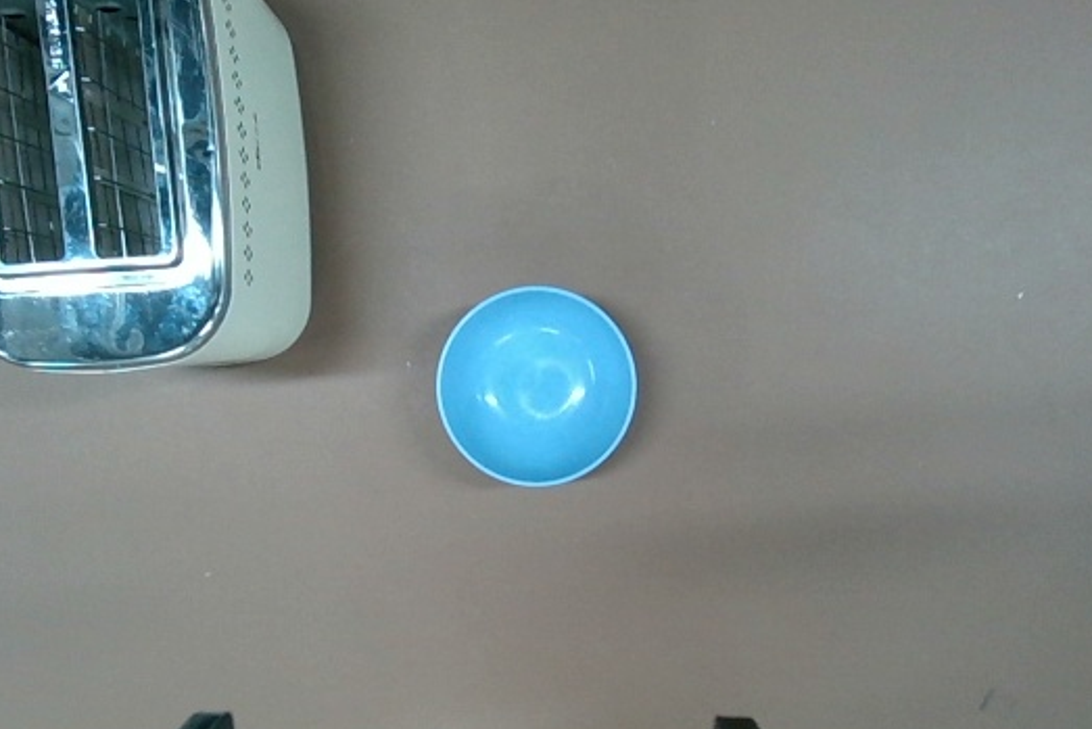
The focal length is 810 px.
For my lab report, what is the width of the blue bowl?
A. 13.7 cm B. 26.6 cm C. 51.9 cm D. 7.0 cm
A. 13.7 cm
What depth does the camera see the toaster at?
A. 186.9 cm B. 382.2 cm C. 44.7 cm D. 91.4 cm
C. 44.7 cm
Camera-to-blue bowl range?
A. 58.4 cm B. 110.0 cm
A. 58.4 cm
